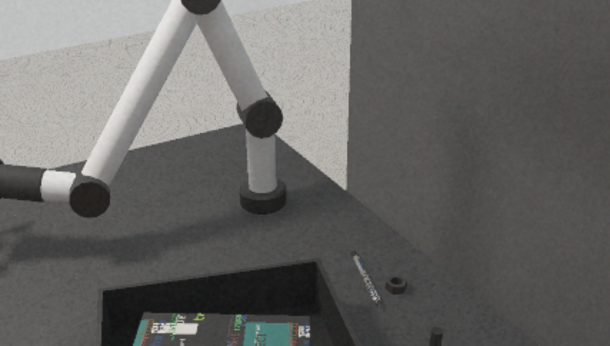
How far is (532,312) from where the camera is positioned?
1220 mm

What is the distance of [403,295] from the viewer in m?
0.934

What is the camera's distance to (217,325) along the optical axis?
765 millimetres

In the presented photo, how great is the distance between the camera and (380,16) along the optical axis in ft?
4.681

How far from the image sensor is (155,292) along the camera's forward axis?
83.7 cm
